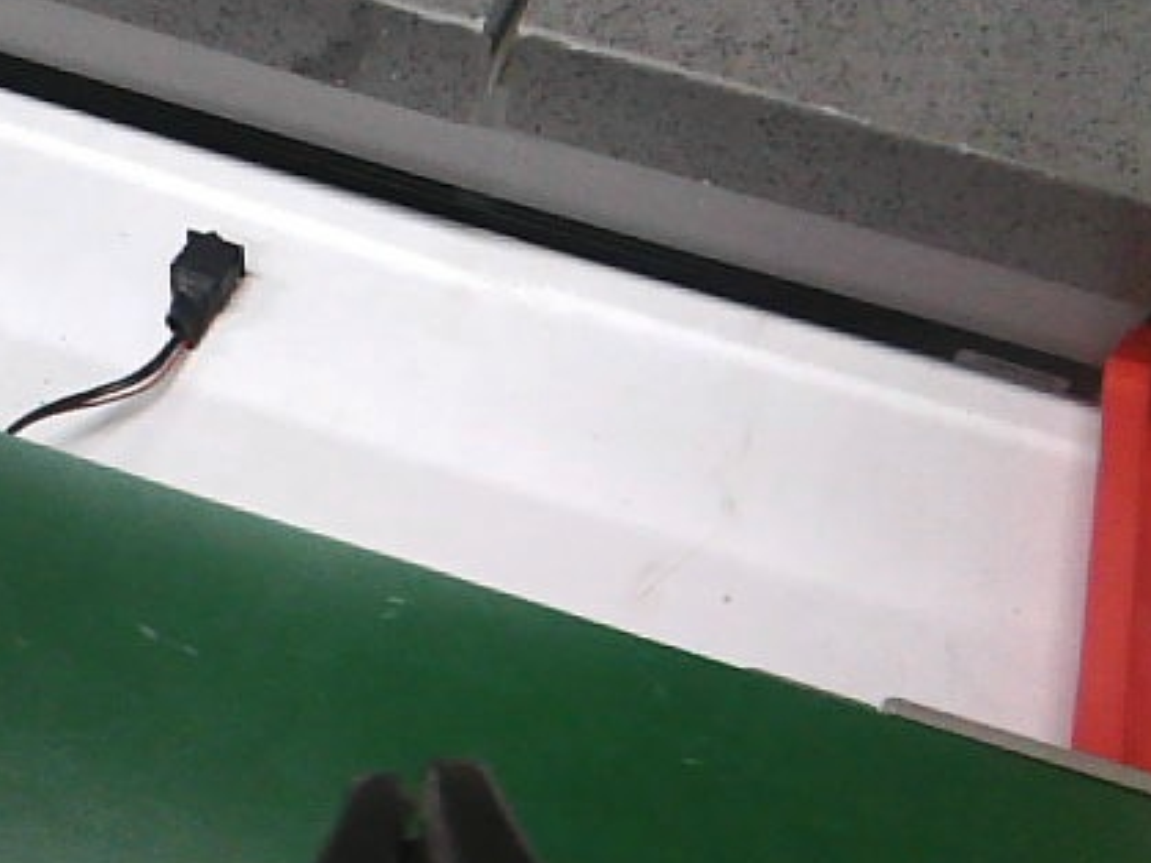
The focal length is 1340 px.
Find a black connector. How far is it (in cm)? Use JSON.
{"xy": [207, 270], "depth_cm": 45.4}
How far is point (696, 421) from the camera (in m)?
0.442
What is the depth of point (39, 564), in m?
0.330
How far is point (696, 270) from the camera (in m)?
0.474
